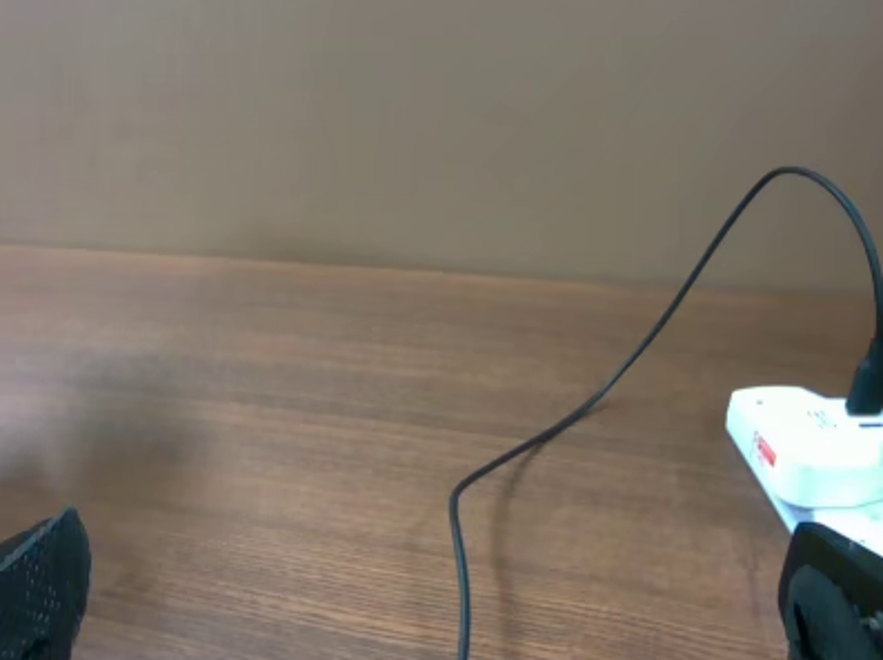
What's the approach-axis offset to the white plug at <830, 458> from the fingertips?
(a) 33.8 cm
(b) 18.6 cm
b
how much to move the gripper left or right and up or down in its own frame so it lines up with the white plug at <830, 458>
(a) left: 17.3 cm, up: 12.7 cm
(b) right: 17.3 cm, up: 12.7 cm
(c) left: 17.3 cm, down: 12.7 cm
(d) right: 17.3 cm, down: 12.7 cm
d
